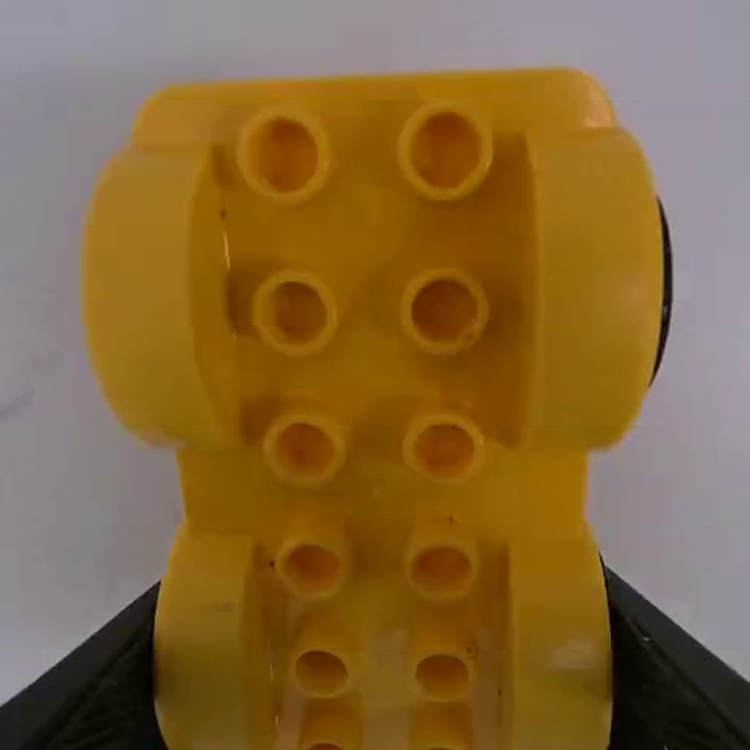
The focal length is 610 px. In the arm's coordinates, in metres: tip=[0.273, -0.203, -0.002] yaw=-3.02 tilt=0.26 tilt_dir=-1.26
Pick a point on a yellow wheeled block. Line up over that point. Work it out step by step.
Yellow wheeled block: at (375, 377)
Going straight down, the gripper lands at: (383, 602)
Offset right in the image ≈ 0.001 m
Offset up in the image ≈ 0.039 m
Image right, in the arm's axes = (cos(yaw), sin(yaw)) = (cos(-3.02), sin(-3.02)) = (-0.993, -0.121)
Image up, in the arm's axes = (-sin(yaw), cos(yaw)) = (0.121, -0.993)
Move = offset right * image right + offset up * image up = 0.001 * (-0.993, -0.121) + 0.039 * (0.121, -0.993) = (0.004, -0.039) m
Target = tip + move = (0.273, -0.203) + (0.004, -0.039) = (0.277, -0.242) m
Distance to move = sqrt(0.004^2 + (-0.039)^2) = 0.039 m
Lined up already (within 0.02 m)? 0.039 >= 0.02, so no
